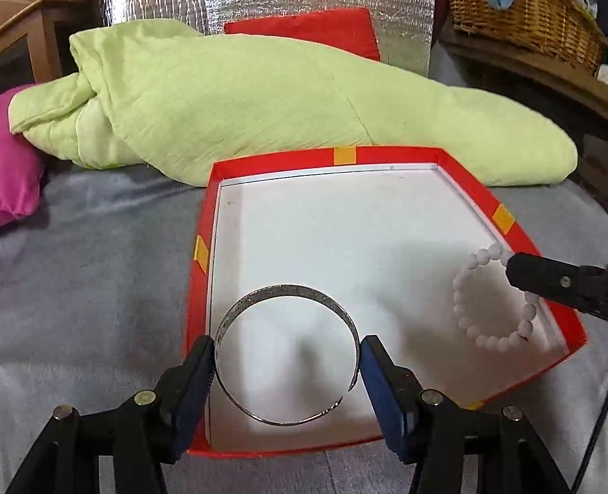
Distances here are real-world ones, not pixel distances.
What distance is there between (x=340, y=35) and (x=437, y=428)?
0.858 metres

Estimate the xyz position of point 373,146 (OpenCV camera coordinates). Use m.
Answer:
(0.077, -0.110, 0.303)

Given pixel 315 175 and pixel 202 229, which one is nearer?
pixel 202 229

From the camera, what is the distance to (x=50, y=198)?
298mm

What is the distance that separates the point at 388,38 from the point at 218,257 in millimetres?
866

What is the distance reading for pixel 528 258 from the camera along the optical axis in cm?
12.0

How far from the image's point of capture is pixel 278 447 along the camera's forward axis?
0.418 ft

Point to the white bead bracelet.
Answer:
(490,343)

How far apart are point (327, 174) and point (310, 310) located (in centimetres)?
17.1

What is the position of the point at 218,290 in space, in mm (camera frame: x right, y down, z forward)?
(-61, 31, 204)

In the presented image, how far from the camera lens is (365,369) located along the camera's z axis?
4.23 inches

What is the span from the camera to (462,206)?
0.272 meters

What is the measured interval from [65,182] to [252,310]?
0.342 m

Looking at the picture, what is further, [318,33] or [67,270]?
[318,33]

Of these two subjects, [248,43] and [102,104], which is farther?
[248,43]

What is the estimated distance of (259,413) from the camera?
142 millimetres

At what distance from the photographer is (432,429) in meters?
0.061

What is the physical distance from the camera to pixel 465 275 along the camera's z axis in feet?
0.658

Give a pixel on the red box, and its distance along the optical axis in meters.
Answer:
(470, 186), 0.272 meters

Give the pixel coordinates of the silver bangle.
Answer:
[285,291]
